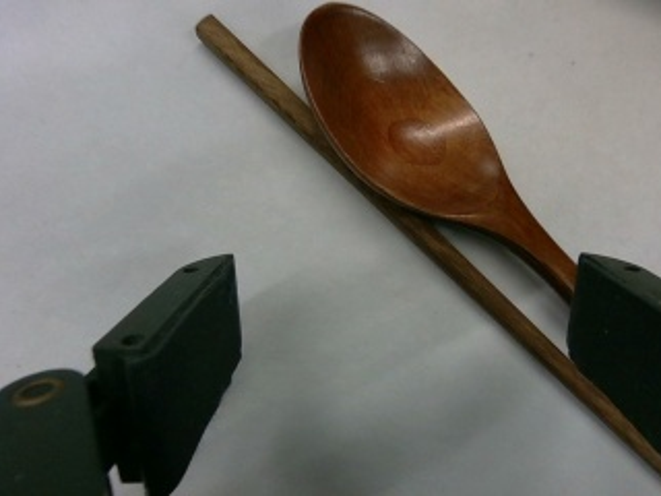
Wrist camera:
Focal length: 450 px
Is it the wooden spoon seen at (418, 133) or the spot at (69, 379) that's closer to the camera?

The spot at (69, 379).

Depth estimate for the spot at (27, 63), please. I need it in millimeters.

128 mm.

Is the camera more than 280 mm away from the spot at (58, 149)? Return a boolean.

False

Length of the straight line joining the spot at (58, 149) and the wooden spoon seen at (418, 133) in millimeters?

95 mm.

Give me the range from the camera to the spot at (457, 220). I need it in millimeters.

112 mm.

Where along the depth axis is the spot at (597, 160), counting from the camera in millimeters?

127 mm.

